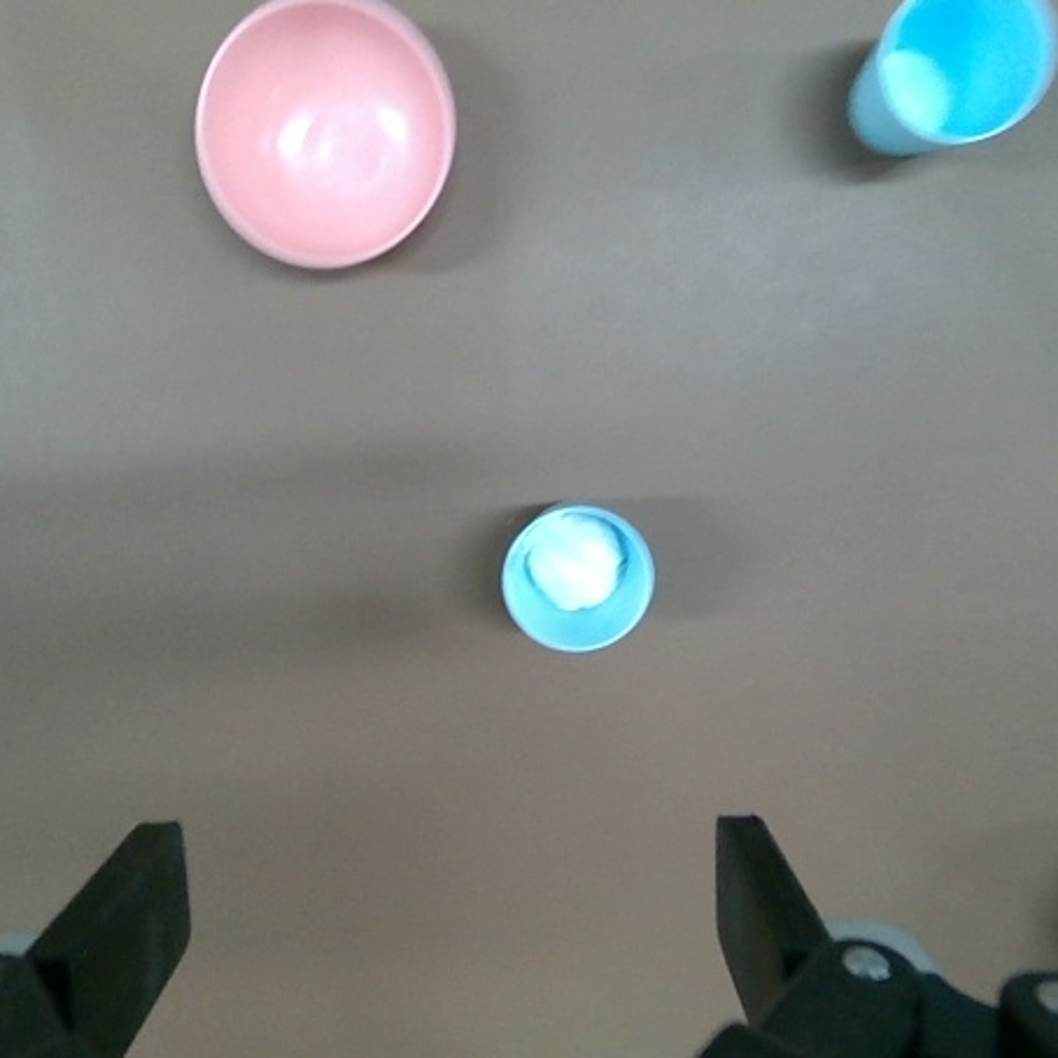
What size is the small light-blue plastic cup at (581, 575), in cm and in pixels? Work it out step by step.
Real size ≈ 8.5 cm
Edge pixels: (525, 632), (630, 527)
Size in the image = √((630 − 525)² + (632 − 527)²) = 148 px
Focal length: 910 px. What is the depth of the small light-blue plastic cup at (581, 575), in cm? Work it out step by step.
Depth = focal length × real size ÷ size in the image = 910 × 8.5 ÷ 148 = 52.3 cm
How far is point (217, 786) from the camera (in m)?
0.59
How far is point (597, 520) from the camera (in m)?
0.52
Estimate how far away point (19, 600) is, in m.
0.57
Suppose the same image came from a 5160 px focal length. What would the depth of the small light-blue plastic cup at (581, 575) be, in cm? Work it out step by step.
Depth = focal length × real size ÷ size in the image = 5160 × 8.5 ÷ 148 = 296.4 cm
